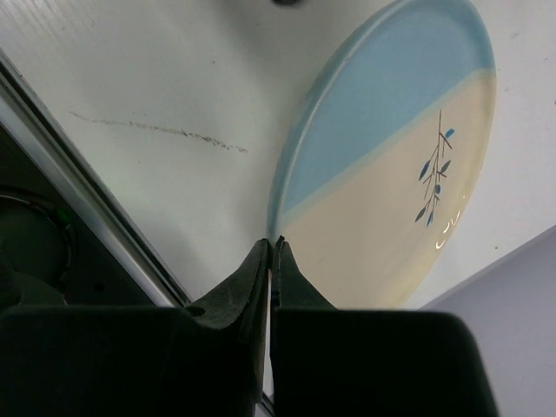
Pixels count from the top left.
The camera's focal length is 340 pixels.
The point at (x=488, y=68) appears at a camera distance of 24 cm.
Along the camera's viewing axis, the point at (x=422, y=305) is 33 cm out.
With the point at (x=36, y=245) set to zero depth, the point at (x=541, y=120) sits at 12 cm.
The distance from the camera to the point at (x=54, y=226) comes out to 19 cm.
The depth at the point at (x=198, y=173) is 22 cm.
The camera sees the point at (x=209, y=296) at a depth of 9 cm.
